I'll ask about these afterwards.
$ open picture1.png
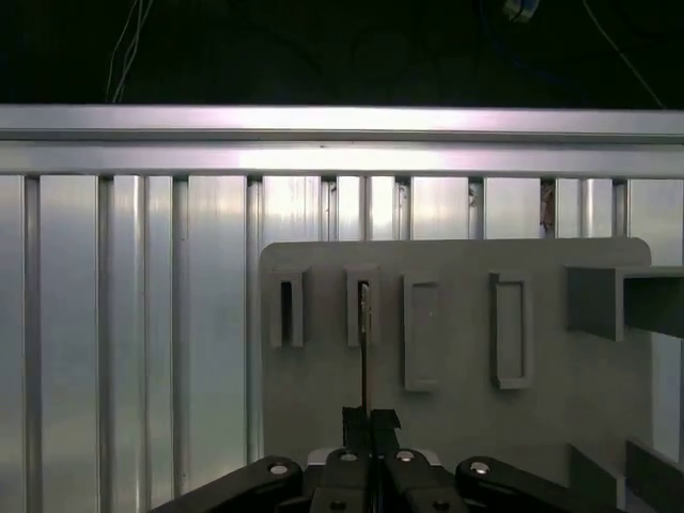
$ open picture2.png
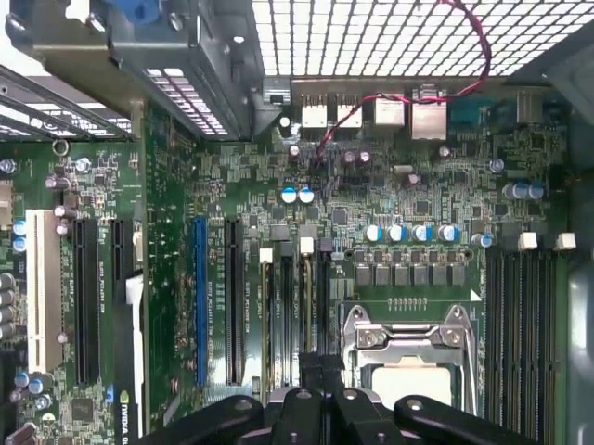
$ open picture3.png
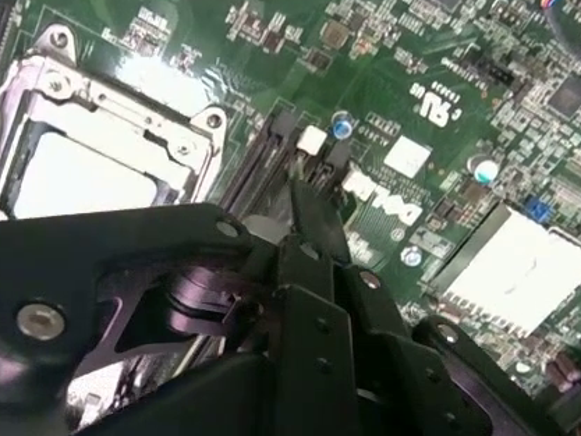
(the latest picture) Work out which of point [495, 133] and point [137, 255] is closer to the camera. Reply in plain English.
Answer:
The closer one is point [137, 255].
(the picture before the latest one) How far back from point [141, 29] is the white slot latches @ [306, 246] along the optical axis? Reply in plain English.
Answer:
9.3 centimeters, approximately.
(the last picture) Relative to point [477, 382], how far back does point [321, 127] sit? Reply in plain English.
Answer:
Point [321, 127] is 8.2 centimeters farther back.
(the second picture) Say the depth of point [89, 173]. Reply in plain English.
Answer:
Maybe 20.3 centimeters.
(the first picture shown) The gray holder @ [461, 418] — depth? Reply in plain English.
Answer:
It's roughly 22.2 centimeters from the lens.
